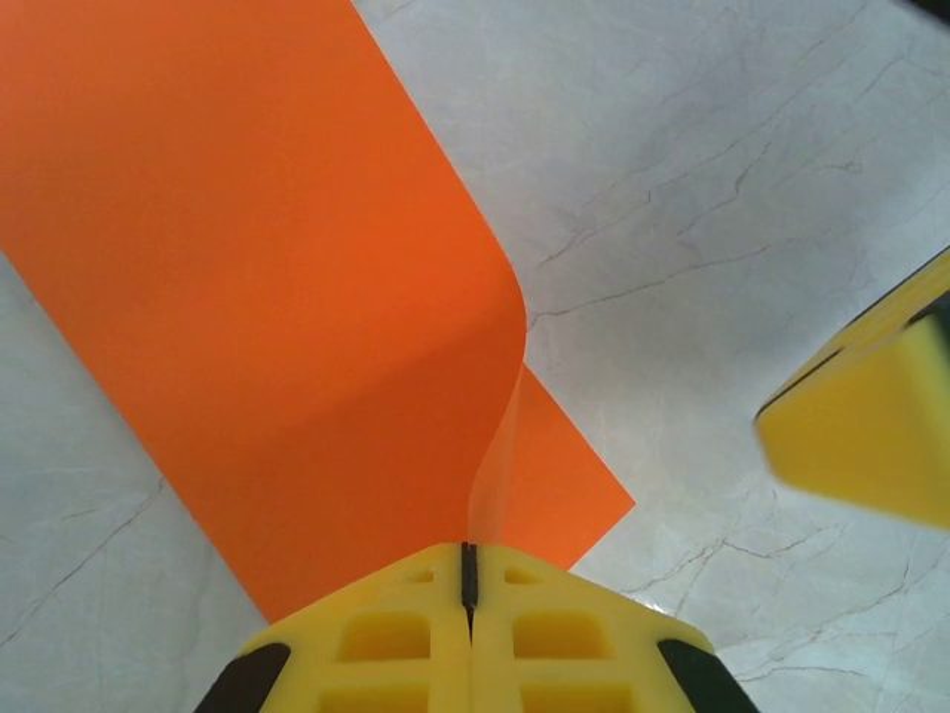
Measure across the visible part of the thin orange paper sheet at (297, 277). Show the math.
Real span ~ 11.4 cm
Opposite edges: (108, 394), (457, 180)
Span in the image = sqrt((457 - 108)**2 + (394 - 180)**2) = 409 px
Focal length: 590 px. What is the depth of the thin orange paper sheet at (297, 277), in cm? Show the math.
Distance = focal length * real span / span in the image = 590 * 11.4 / 409 = 16.4 cm
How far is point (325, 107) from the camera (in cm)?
17.8
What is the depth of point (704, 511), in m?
0.17
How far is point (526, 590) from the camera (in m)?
0.07
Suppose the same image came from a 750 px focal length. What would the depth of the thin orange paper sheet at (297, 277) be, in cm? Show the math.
Distance = focal length * real span / span in the image = 750 * 11.4 / 409 = 20.9 cm
